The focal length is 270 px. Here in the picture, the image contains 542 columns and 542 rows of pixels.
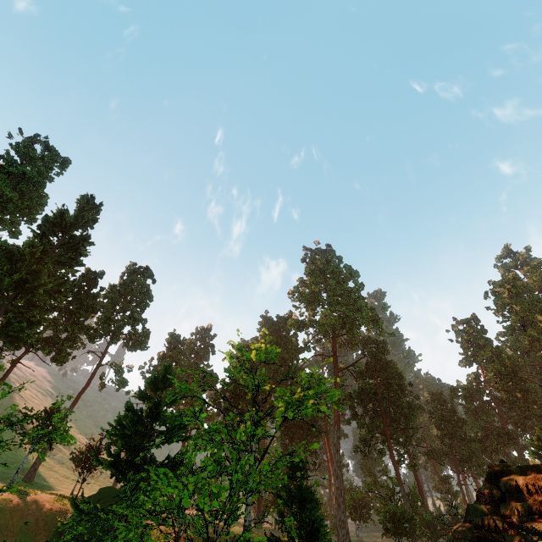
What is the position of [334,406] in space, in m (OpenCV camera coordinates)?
(3.79, 8.11, 16.27)

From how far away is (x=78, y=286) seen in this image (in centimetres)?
3769

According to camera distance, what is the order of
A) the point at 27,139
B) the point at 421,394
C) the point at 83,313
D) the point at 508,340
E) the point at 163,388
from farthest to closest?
1. the point at 421,394
2. the point at 508,340
3. the point at 27,139
4. the point at 83,313
5. the point at 163,388

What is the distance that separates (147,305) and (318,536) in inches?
1518

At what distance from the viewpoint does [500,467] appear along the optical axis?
10734mm

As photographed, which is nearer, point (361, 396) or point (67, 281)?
point (67, 281)

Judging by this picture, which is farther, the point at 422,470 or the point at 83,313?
the point at 422,470

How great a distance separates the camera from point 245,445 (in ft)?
50.2

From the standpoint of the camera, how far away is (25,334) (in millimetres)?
26531

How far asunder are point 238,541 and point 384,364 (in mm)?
49600

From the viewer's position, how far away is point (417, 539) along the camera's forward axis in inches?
1312

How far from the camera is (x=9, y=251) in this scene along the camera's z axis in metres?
29.2

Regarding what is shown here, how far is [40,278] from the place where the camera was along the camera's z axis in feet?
94.8

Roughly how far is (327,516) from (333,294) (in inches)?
1656

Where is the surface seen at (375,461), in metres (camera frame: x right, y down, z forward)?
(24.41, 44.57, 63.25)

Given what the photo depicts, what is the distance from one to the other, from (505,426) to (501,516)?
164 feet

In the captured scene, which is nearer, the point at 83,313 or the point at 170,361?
the point at 83,313

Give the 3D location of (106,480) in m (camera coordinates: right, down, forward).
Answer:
(-27.54, 35.05, 45.31)

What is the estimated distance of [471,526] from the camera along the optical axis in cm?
984

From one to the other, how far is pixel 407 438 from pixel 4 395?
4907cm

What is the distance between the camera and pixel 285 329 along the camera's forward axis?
6016cm

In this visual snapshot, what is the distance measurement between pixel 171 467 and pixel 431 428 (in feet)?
223

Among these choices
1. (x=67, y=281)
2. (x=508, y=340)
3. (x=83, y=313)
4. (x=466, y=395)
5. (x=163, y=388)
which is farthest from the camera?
(x=508, y=340)
